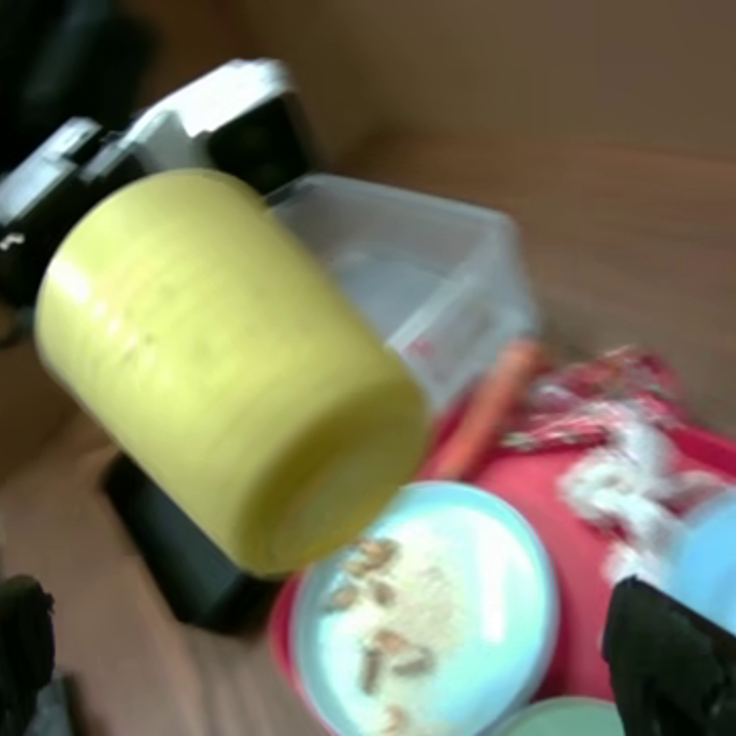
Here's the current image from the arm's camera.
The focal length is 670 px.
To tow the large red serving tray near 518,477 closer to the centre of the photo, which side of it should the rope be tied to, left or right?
left
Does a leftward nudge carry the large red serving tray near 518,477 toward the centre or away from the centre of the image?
toward the centre
